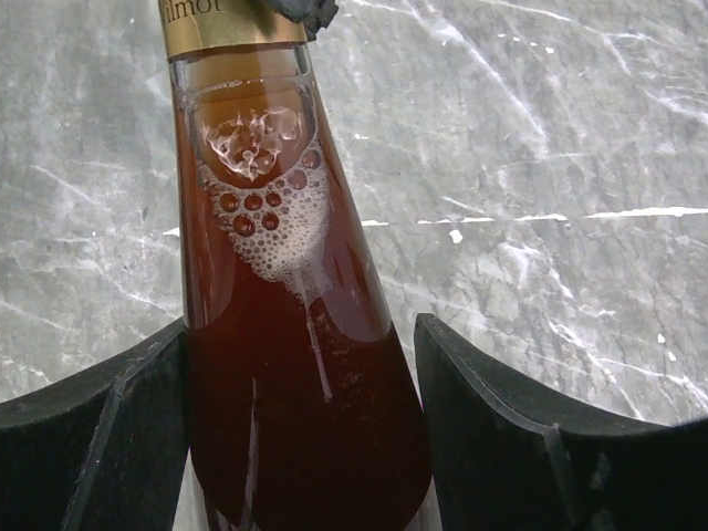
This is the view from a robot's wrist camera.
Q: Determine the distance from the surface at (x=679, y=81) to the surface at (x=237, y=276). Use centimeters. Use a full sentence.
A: The direct distance between the surface at (x=679, y=81) and the surface at (x=237, y=276) works out to 30.9 cm.
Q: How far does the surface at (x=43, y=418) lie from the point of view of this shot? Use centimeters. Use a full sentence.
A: Seen from the camera, the surface at (x=43, y=418) lies at a depth of 6.4 cm.
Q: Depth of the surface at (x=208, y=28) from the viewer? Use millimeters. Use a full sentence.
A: Relative to the camera, the surface at (x=208, y=28) sits at a depth of 90 mm.
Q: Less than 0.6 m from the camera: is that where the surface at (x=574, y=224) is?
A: yes
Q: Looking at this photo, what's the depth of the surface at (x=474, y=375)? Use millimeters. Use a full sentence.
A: The camera sees the surface at (x=474, y=375) at a depth of 93 mm.
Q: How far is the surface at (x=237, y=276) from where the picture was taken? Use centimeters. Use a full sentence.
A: The surface at (x=237, y=276) has a depth from the camera of 9.9 cm.
